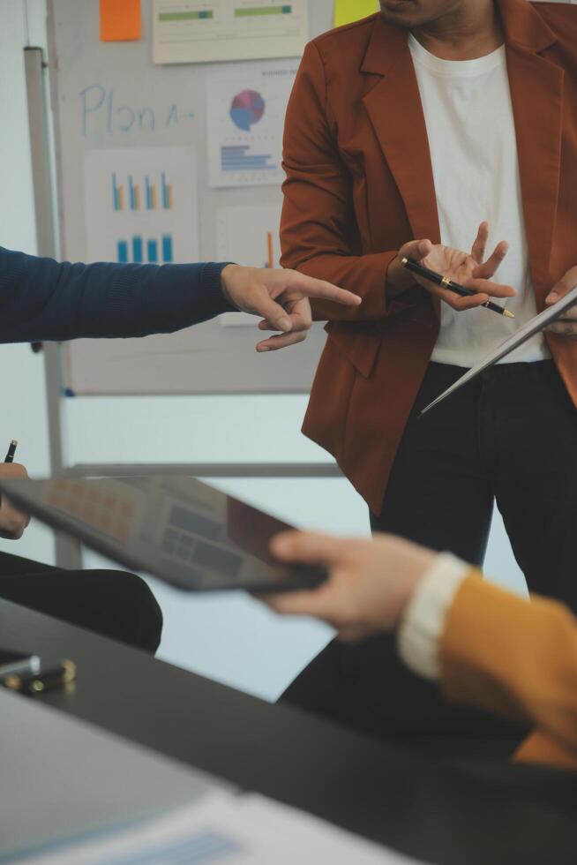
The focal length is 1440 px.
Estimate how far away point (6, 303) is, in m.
2.019
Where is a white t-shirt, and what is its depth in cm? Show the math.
Pixel: (477, 192)
Edges: (461, 60), (501, 362)
Size in pixels = √((501 - 461)² + (362 - 60)²) = 305 px
True size ≈ 43.1 cm
Depth = focal length × true size / size in pixels = 1440 × 43.1 / 305 = 203.5 cm
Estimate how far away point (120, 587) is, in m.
2.018
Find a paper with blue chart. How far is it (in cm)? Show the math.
Pixel: (247, 123)
Edges: (236, 185), (258, 63)
Size in pixels = √((258 - 236)² + (185 - 63)²) = 124 px
True size ≈ 25.1 cm
Depth = focal length × true size / size in pixels = 1440 × 25.1 / 124 = 291.5 cm
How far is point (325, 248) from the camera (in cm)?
211.2
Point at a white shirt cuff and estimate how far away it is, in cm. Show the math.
Pixel: (430, 615)
Edges: (413, 671), (449, 552)
Size in pixels = √((449 - 413)² + (671 - 552)²) = 124 px
True size ≈ 10.0 cm
Depth = focal length × true size / size in pixels = 1440 × 10.0 / 124 = 116.1 cm
